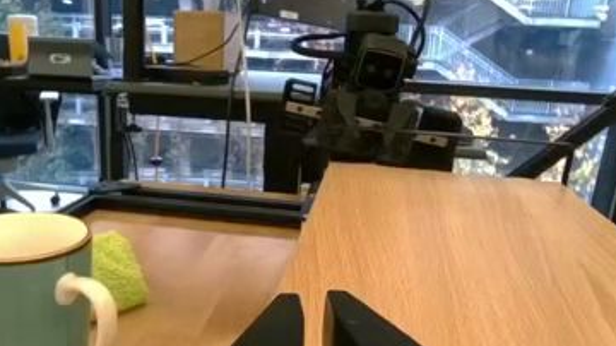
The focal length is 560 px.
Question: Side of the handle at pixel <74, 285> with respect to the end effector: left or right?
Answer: left

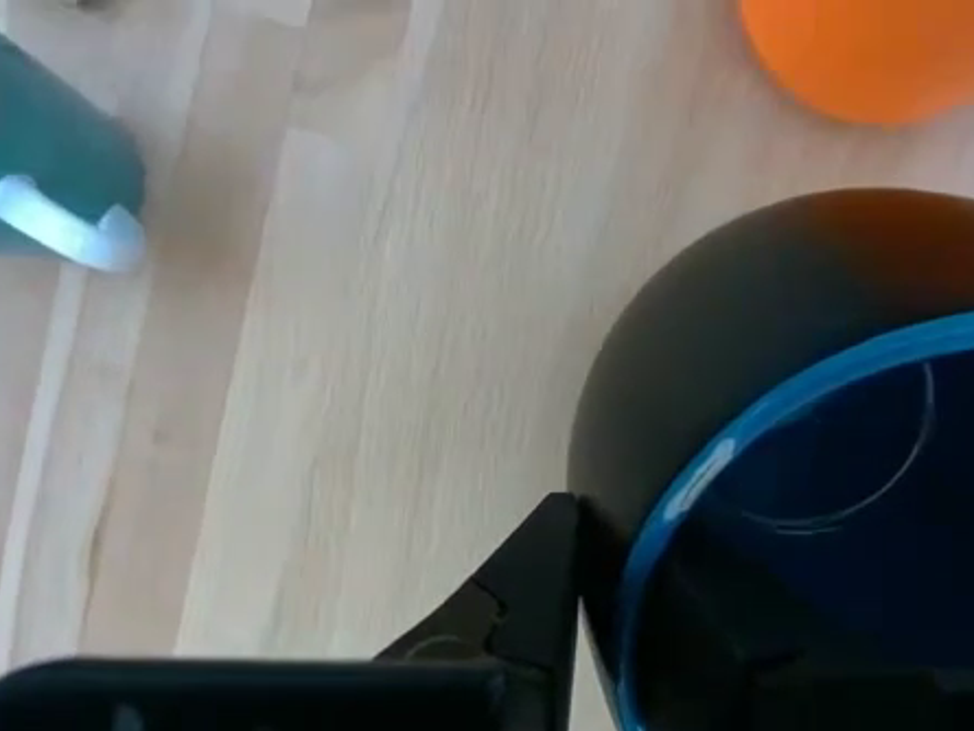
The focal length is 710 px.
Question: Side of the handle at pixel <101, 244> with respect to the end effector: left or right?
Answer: left

